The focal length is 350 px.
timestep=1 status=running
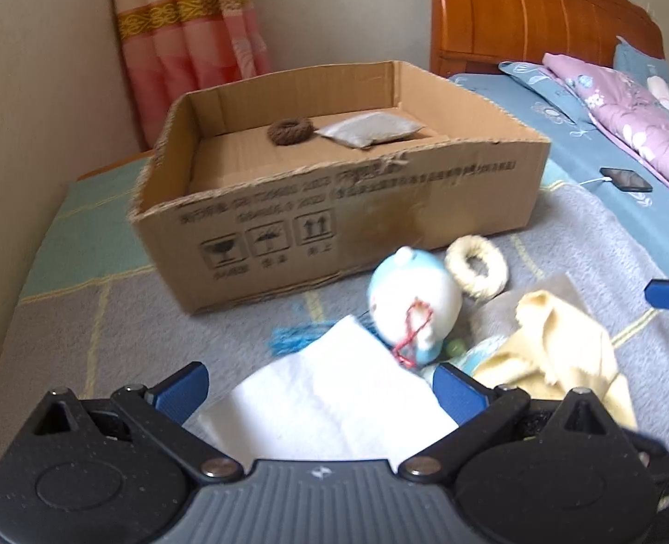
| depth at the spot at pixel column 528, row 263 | 21.5 centimetres |
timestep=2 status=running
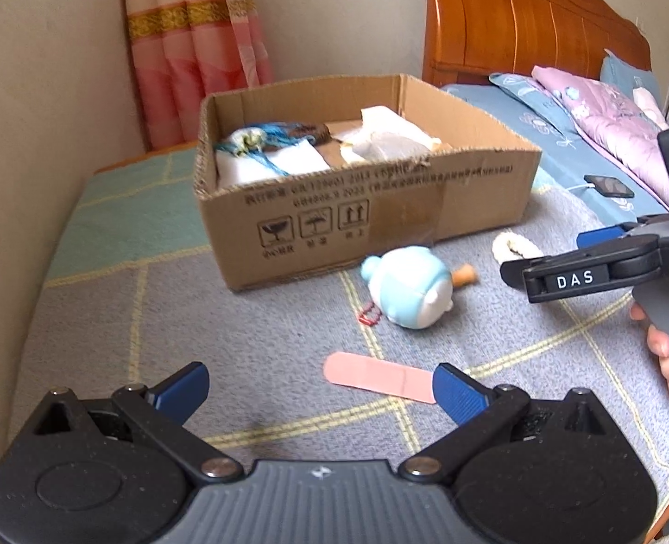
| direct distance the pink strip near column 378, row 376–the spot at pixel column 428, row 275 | 6.1 centimetres |
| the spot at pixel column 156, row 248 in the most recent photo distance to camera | 25.5 centimetres |
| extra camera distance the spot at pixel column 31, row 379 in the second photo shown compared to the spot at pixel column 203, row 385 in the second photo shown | 4.3 centimetres |
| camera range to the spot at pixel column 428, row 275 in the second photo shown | 17.7 centimetres |
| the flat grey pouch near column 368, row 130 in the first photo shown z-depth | 29.0 centimetres |
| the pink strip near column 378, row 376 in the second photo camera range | 18.1 centimetres |
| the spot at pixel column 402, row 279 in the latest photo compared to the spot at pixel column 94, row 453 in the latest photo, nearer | the spot at pixel column 94, row 453 in the latest photo |
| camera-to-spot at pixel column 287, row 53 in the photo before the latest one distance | 97.5 centimetres |
